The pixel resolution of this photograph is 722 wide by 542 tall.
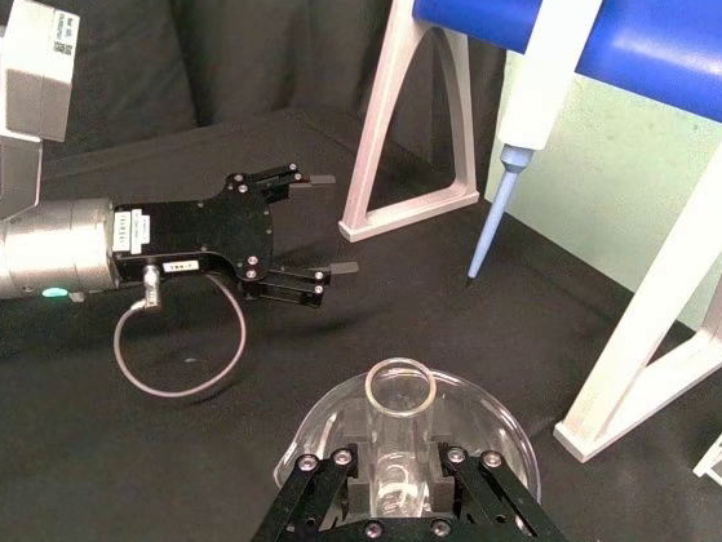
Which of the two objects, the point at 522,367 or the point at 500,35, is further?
the point at 522,367

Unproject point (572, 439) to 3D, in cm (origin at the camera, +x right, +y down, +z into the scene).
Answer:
(13.5, 10.8, 32.7)

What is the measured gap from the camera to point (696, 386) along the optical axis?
0.374 m

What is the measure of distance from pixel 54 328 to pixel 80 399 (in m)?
0.085

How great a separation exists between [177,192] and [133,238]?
0.294m

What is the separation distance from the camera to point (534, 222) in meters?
0.916

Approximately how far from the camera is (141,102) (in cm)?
65.7

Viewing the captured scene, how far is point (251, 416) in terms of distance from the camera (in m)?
0.351

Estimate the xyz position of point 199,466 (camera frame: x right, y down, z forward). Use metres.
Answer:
(-0.102, 0.123, 0.321)

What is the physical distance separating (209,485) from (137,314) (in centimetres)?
17.4

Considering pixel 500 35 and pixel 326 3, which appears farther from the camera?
pixel 326 3

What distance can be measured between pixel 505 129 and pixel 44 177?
22.19 inches

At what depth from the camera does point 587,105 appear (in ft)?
2.450

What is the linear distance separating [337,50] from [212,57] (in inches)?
7.26

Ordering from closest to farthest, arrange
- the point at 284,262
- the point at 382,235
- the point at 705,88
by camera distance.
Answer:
the point at 705,88, the point at 284,262, the point at 382,235

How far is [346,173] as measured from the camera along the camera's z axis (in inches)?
24.31

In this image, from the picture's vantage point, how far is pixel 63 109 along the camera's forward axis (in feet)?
0.671

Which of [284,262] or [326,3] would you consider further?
[326,3]

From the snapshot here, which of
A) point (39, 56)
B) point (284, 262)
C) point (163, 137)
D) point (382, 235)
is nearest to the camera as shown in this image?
point (39, 56)

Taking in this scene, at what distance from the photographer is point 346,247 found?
50.6 centimetres

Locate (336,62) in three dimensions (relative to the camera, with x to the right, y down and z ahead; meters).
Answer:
(-0.037, -0.316, 0.760)

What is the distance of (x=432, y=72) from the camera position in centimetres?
80.9

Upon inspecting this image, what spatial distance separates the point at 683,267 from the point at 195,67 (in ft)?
2.104
